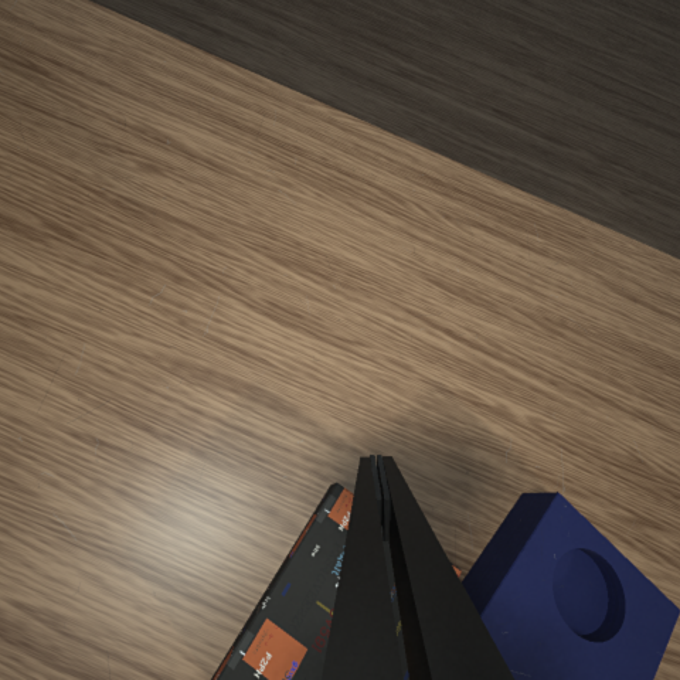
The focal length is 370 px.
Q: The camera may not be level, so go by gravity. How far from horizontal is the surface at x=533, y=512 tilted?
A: 90°
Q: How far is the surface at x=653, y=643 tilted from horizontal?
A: 0°
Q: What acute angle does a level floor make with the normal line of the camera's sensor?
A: 65°
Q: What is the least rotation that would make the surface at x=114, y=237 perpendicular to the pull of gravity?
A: 0°
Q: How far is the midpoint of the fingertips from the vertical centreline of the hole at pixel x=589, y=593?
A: 4 inches
